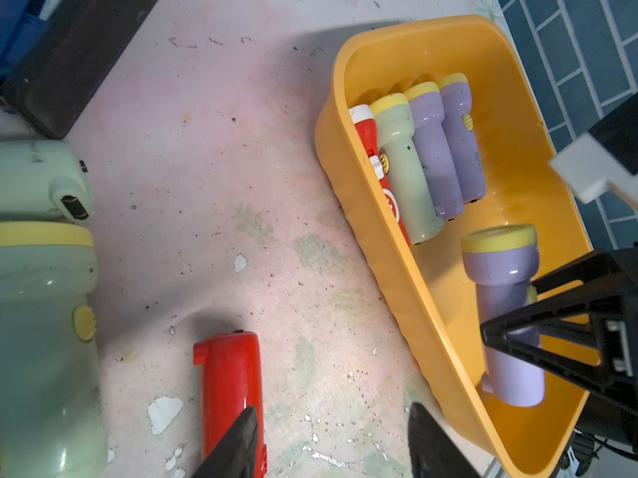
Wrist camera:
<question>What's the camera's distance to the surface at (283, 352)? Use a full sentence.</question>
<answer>From the lens, the surface at (283, 352) is about 203 mm away.</answer>
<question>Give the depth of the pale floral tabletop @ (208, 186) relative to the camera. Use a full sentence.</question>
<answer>In this image, the depth of the pale floral tabletop @ (208, 186) is roughly 203 mm.</answer>
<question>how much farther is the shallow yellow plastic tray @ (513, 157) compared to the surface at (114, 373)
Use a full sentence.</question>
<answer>How much farther the shallow yellow plastic tray @ (513, 157) is than the surface at (114, 373) from the camera: 145 mm.</answer>
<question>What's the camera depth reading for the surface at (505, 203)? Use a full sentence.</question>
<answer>The distance from the camera to the surface at (505, 203) comes out to 329 mm.</answer>
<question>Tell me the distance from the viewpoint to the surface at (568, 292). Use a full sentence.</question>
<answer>The camera is separated from the surface at (568, 292) by 147 mm.</answer>
